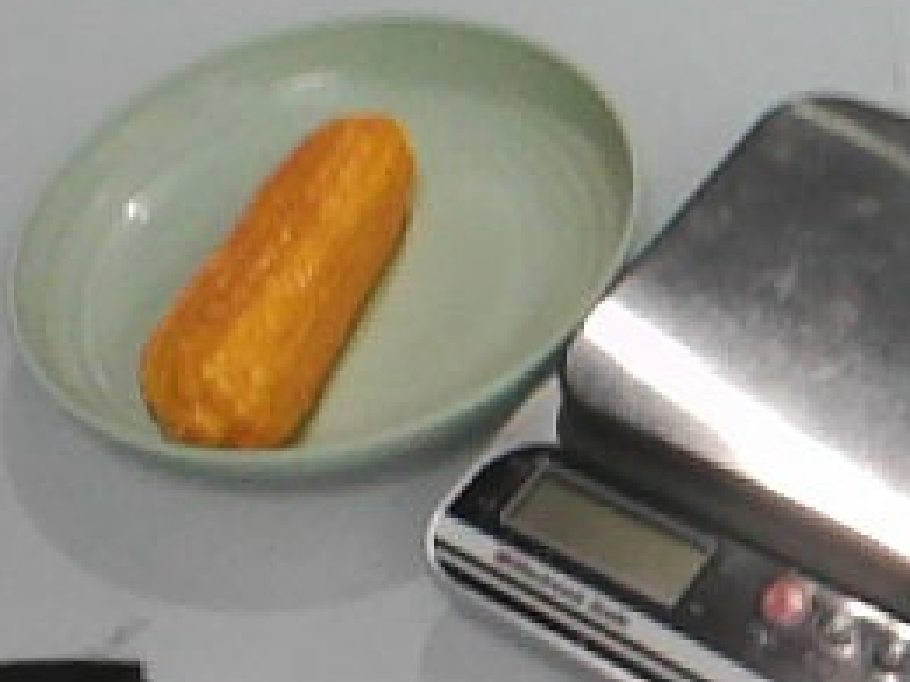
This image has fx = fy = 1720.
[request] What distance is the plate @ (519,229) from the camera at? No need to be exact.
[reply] It's roughly 55 cm from the lens.
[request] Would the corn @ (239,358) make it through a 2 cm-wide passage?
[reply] No.
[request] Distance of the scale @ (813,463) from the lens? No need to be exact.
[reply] About 43 cm.
